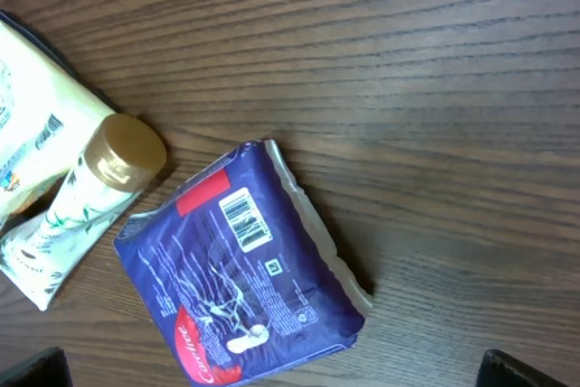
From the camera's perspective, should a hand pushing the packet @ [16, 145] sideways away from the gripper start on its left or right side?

Right.

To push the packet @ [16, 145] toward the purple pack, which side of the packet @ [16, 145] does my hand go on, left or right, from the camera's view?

Left.

